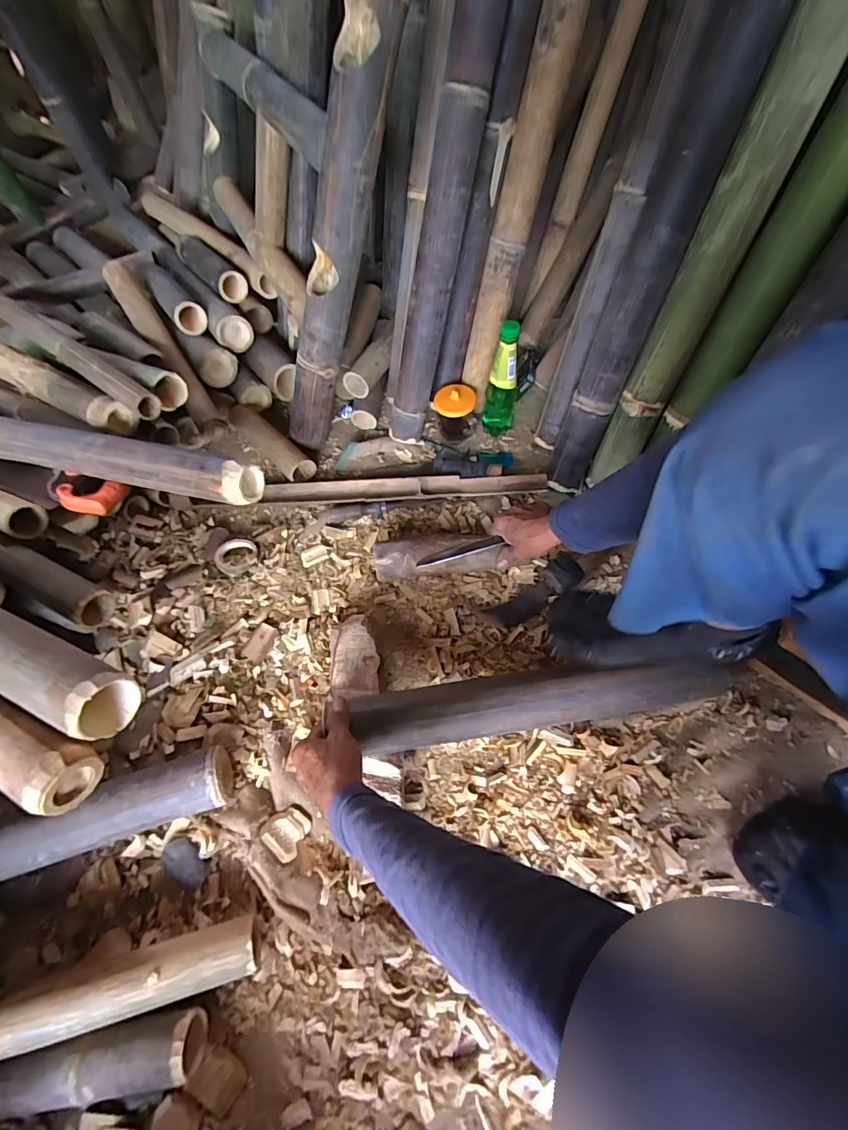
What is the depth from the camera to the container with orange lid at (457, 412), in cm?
87.8
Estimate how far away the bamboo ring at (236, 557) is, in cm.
80.6
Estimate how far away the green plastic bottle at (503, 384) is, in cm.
82.7
